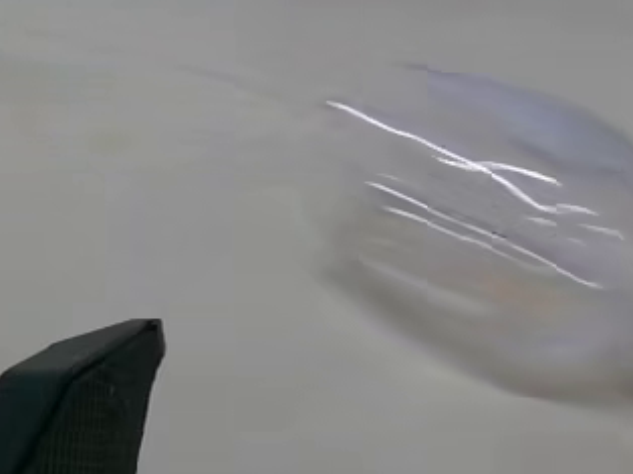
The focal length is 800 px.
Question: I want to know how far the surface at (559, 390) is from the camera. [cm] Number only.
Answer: 20.8

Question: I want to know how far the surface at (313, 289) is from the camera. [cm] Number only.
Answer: 23.7

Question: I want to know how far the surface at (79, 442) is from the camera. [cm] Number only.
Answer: 7.4

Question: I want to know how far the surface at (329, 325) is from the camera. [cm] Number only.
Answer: 22.4

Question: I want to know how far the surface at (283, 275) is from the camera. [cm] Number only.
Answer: 24.1

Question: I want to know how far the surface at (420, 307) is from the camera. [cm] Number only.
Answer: 23.2

